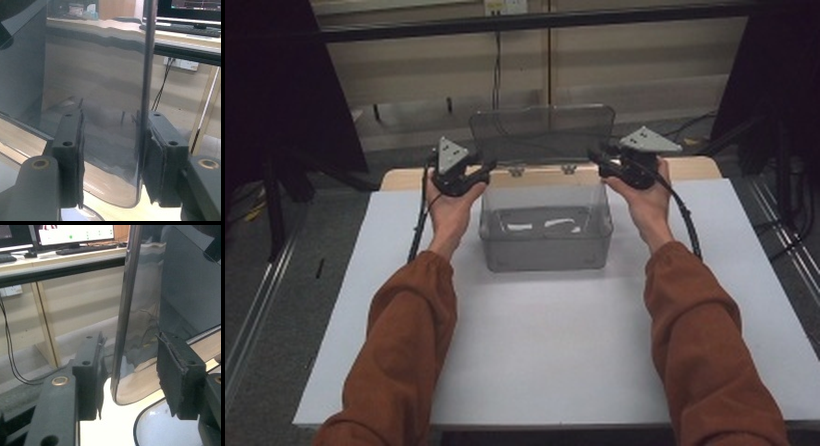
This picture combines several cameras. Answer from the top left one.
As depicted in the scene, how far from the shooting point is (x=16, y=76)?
0.151m

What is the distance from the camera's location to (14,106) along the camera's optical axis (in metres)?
0.162

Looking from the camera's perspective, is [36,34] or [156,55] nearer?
[36,34]

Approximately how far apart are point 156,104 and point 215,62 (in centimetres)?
54.9

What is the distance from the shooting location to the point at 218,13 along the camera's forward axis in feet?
4.401

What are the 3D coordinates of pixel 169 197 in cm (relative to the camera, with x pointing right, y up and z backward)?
(2.0, -3.0, -8.0)

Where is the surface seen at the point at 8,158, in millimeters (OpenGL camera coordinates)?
(-77, -36, -164)

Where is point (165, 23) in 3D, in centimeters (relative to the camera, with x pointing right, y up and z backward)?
(35.4, 56.8, -150.9)

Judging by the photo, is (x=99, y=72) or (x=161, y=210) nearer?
(x=99, y=72)

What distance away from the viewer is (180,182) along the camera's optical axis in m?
0.076

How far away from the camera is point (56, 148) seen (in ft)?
0.238

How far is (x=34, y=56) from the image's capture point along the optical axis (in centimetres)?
12.7

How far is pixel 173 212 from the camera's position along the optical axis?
27.7 cm

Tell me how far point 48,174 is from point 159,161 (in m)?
0.038

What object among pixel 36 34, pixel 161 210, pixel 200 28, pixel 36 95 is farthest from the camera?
pixel 200 28

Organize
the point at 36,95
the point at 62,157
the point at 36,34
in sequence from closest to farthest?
the point at 62,157 → the point at 36,34 → the point at 36,95

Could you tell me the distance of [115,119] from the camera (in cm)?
9.5

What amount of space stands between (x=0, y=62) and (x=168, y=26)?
1428 millimetres

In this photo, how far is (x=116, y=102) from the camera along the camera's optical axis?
0.304 ft

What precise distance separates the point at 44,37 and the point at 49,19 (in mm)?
13

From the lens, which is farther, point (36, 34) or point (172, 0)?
point (172, 0)

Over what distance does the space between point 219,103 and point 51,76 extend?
1.230 metres
